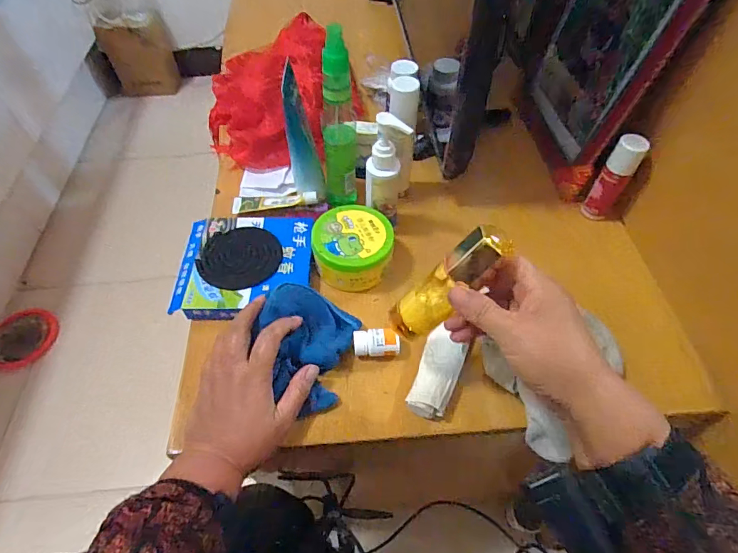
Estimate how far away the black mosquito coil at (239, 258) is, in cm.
52.2
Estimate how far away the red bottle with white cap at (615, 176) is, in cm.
55.2
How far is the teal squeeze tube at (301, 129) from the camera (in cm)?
54.2
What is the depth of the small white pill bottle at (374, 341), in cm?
46.1
